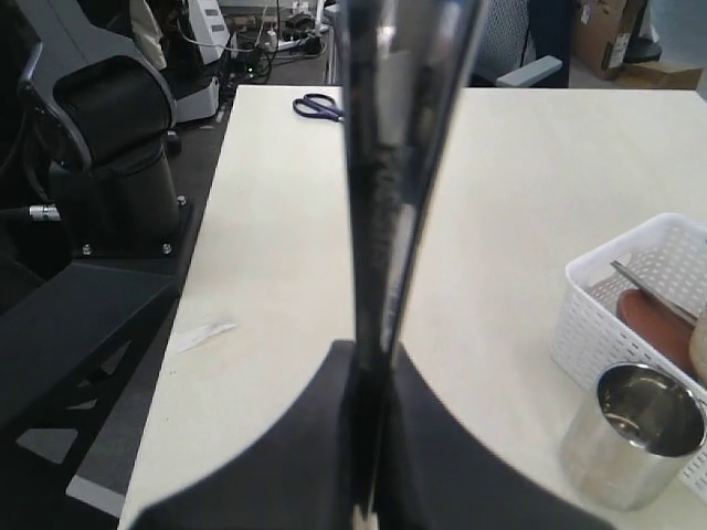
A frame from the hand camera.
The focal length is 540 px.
Question: The reddish-brown plate at (x=663, y=320) from the surface at (x=662, y=502), distance? Answer in cm. No need to be exact. Number only.
Answer: 14

Question: Depth to the white basket at (x=619, y=288), please. Answer in cm. No need to be exact. Number only.
Answer: 46

Question: how far is the knife at (x=652, y=290) from the steel cup at (x=631, y=446) in real life
Answer in cm. No need to be exact. Number only.
Answer: 18

Question: Find the distance between the reddish-brown plate at (x=663, y=320) and the camera. Answer in cm. No need to be exact. Number only.
Answer: 44

Question: Need the farther of the surface at (x=662, y=502) and the knife at (x=652, y=290) from the camera.
Answer: knife at (x=652, y=290)

Question: Need depth of the steel cup at (x=631, y=446) from the camera. Answer in cm. No need to be exact. Number only.
Answer: 32

Question: How far back from the lens is the surface at (x=136, y=246)? Answer in cm. No need to be exact. Number only.
Answer: 51

Question: Estimate how far from the lens the surface at (x=99, y=213) is. Answer in cm. No need to be exact. Number only.
Answer: 48

